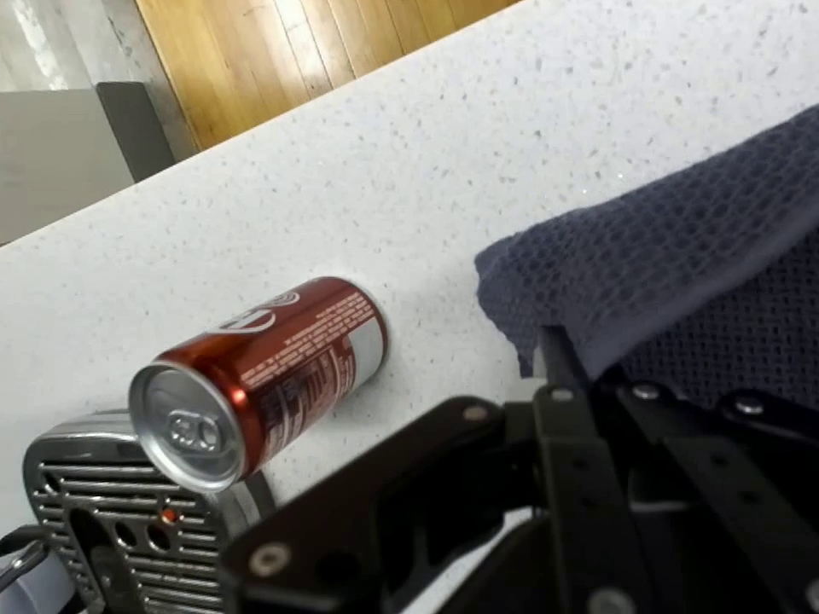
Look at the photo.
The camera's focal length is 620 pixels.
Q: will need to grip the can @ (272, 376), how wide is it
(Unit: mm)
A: Roughly 52 mm
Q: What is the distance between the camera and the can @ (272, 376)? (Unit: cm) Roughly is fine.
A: Roughly 23 cm
